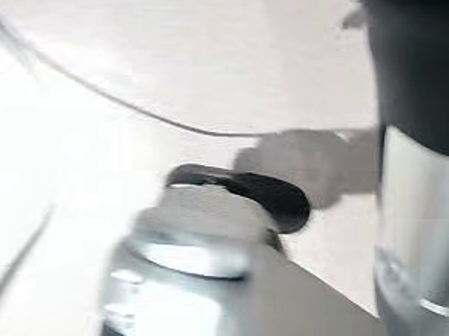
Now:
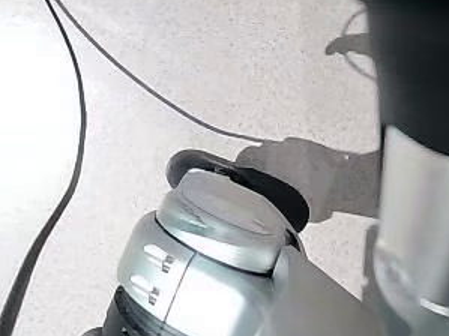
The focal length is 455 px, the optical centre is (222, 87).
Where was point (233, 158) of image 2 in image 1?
[225, 163]
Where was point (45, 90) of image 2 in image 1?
[26, 130]
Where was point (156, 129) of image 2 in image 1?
[142, 148]
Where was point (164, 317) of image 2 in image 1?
out of view
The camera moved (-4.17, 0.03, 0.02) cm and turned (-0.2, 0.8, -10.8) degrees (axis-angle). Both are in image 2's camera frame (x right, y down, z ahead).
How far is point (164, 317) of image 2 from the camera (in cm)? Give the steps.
Match in image 1: out of view, so can't triangulate
Estimated depth ~ 23.9 cm
